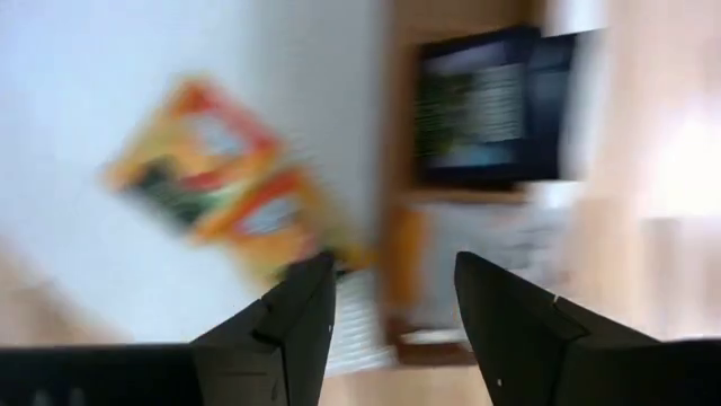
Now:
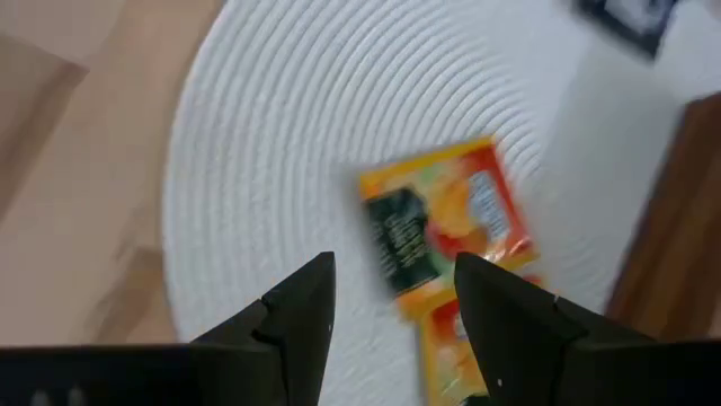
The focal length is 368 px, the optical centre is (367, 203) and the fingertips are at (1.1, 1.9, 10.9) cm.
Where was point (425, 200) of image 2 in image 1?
[171, 162]
